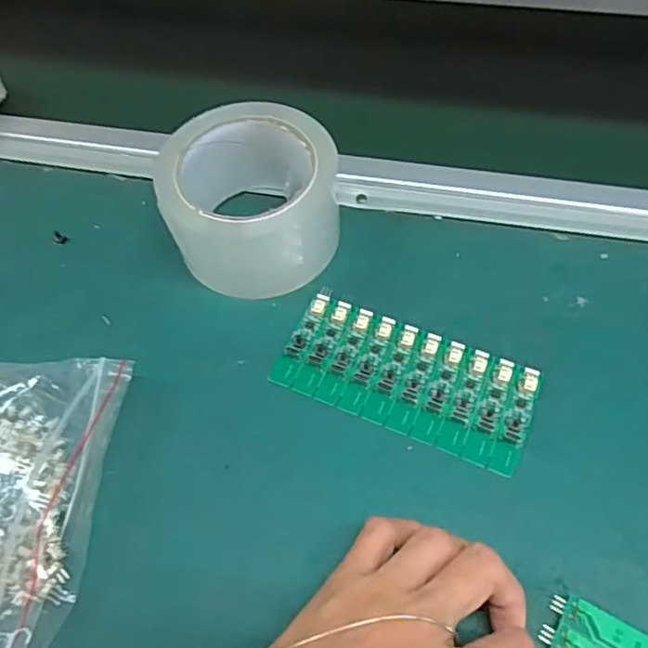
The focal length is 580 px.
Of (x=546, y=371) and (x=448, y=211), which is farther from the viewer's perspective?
(x=448, y=211)

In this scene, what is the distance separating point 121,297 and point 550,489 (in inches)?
10.69

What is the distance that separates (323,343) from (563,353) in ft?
0.45

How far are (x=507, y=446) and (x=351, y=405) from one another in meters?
0.08

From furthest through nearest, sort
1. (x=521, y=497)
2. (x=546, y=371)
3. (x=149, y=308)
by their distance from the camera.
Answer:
(x=149, y=308)
(x=546, y=371)
(x=521, y=497)

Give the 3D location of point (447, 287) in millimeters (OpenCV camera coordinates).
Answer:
(76, -23, 357)

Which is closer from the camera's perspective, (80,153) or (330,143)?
(330,143)

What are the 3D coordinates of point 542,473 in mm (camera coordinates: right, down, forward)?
(110, 76, 292)

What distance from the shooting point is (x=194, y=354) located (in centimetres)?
33.9

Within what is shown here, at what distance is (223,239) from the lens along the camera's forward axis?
0.33 m

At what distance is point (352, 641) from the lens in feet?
0.69

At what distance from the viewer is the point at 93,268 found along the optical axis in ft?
1.23

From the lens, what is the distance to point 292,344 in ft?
1.09

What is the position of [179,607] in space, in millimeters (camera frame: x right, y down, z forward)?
(-68, 133, 271)

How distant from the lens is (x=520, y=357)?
32.5cm

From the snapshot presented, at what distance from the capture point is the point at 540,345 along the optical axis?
0.33 m

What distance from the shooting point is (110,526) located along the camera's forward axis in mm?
281

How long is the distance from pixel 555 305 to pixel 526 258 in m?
0.04

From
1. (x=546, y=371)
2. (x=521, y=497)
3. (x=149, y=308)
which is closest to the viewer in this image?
(x=521, y=497)

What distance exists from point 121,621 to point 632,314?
31.7cm

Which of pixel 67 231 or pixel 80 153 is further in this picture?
pixel 80 153

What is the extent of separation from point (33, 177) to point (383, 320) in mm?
278

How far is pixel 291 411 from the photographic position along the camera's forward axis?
0.32m
